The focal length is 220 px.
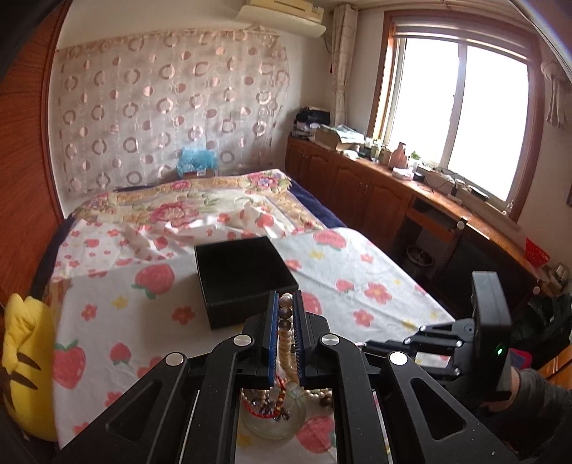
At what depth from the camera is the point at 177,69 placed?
124.3 centimetres

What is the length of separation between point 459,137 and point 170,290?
1920 mm

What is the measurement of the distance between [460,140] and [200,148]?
7.340 ft

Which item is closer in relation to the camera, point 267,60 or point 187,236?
point 187,236

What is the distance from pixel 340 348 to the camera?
6.9 centimetres

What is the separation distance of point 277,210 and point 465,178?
1.417 meters

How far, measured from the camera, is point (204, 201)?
1143mm

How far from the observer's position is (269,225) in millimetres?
856

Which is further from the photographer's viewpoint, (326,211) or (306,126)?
(306,126)

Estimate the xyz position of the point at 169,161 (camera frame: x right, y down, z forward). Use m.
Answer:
(-1.065, -0.747, 1.727)

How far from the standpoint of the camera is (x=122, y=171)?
1492 millimetres

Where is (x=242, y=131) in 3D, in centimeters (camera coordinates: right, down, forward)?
(-41.3, -106.6, 189.2)

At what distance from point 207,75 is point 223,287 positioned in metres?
1.964

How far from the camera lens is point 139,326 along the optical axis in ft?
0.811

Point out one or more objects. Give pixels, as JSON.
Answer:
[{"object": "white pearl necklace", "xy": [286, 323]}, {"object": "yellow plush toy", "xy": [25, 360]}]

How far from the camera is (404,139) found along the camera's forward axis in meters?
1.590

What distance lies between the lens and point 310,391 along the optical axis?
0.219m

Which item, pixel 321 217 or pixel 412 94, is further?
pixel 412 94
